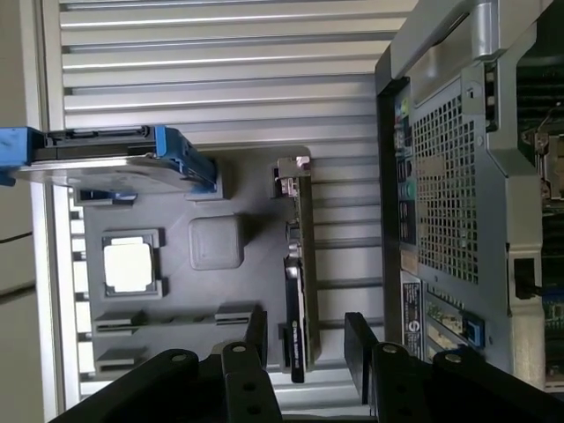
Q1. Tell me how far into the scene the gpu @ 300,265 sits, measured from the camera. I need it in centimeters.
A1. 25.9

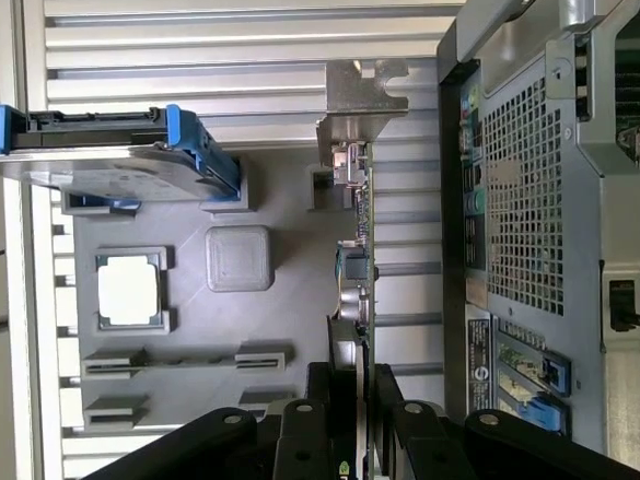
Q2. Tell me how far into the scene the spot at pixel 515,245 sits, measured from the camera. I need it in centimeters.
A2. 23.5

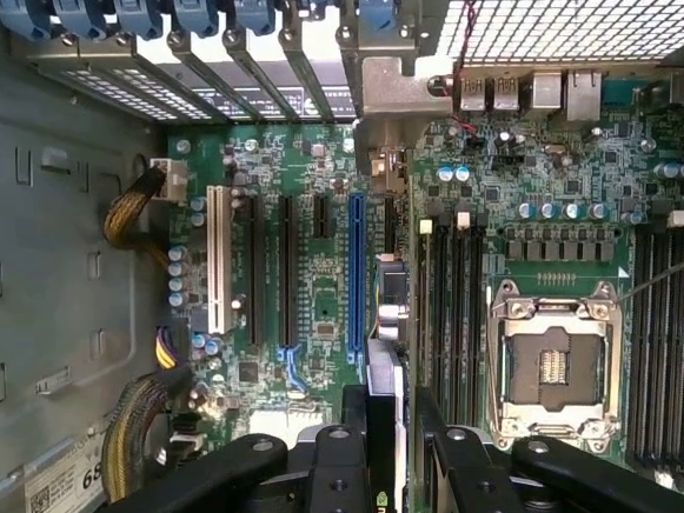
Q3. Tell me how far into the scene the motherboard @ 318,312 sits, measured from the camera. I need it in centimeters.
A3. 27.8

